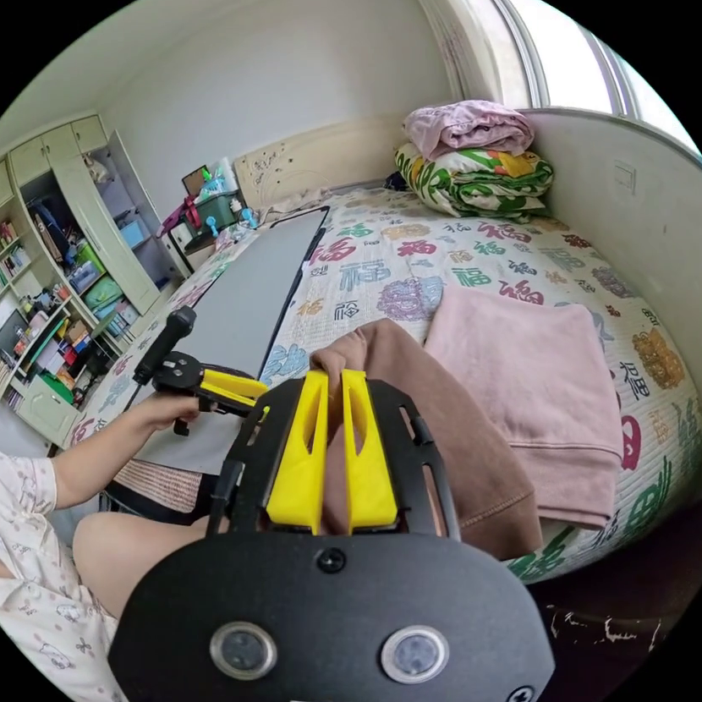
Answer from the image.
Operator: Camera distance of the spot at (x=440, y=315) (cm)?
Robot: 44.4
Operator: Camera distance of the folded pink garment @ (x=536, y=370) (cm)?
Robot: 30.9
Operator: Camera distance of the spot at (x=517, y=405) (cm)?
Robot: 28.0
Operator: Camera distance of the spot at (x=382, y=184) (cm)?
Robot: 174.4
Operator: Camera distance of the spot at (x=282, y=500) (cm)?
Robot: 5.8
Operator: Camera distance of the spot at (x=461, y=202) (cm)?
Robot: 91.4
